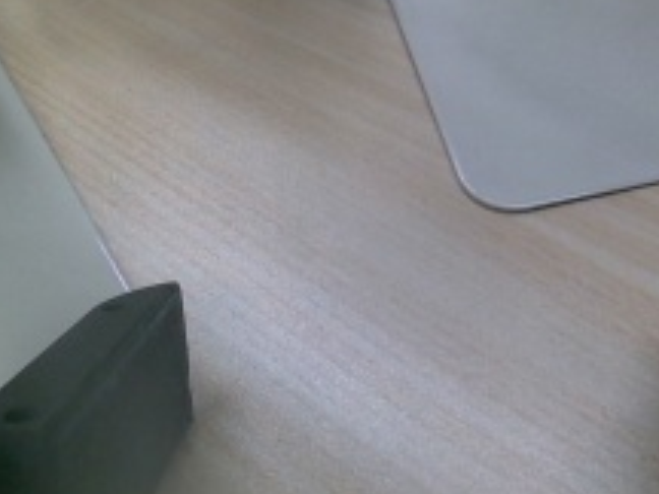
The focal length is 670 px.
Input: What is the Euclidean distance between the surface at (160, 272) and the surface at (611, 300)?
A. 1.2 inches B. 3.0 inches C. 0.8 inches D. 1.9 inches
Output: B.
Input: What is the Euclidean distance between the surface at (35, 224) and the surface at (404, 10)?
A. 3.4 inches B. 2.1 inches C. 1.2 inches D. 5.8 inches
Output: A.
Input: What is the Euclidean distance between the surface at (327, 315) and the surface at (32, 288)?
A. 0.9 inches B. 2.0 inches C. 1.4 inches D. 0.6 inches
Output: B.
